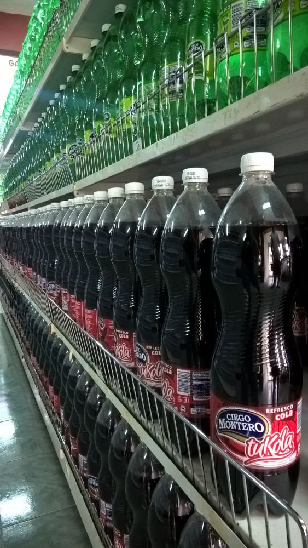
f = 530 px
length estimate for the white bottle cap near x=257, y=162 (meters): 0.030
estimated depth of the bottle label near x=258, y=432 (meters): 0.468
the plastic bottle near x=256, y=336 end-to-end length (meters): 0.332
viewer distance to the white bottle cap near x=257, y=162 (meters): 0.482
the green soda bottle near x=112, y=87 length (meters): 0.325
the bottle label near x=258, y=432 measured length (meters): 0.083
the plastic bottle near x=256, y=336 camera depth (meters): 0.511
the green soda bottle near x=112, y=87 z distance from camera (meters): 1.089
